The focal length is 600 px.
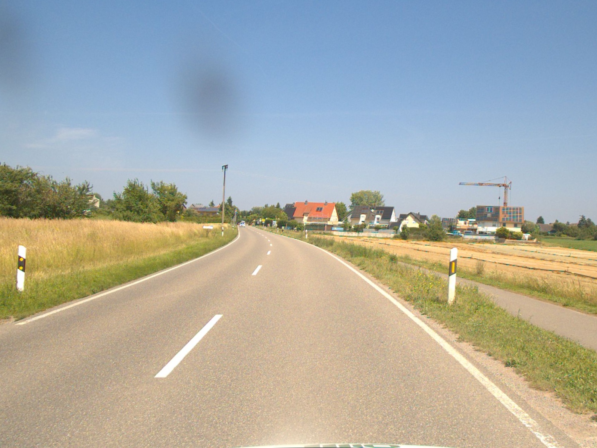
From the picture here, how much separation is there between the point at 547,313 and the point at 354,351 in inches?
308

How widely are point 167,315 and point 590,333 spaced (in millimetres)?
7330

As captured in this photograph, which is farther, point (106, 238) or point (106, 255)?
point (106, 238)

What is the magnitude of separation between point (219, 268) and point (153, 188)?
195 feet

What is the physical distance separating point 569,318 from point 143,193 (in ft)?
199

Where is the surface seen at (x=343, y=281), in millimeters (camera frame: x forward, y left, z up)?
(16143, -1195, -1475)

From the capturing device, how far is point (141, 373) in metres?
6.42

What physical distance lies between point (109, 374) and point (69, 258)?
17.4 meters

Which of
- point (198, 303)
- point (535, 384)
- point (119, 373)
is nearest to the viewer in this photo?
point (535, 384)

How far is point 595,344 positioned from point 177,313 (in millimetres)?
6835

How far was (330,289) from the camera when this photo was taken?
14287mm

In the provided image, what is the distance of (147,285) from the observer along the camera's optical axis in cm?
1538

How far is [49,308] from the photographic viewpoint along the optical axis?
11116mm

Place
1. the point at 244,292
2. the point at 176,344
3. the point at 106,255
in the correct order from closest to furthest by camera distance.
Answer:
the point at 176,344, the point at 244,292, the point at 106,255

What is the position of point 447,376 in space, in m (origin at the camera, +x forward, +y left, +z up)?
(6.17, -1.53, -1.50)

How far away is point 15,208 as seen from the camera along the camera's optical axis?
44469 mm

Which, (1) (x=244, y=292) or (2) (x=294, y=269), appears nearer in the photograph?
(1) (x=244, y=292)

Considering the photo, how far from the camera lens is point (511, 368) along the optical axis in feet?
21.1

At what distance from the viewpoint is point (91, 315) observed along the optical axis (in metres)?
10.4

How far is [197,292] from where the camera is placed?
13718mm

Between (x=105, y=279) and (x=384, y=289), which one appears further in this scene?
(x=105, y=279)

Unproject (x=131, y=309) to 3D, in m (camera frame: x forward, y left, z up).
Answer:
(11.14, 3.04, -1.49)

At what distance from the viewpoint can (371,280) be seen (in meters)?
16.6
